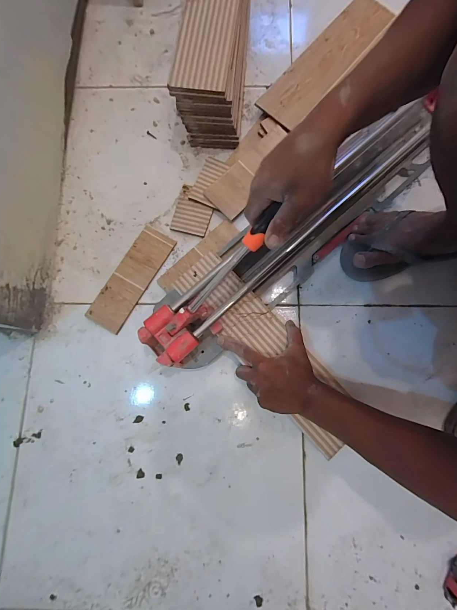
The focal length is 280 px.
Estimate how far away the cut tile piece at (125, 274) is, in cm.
53.1
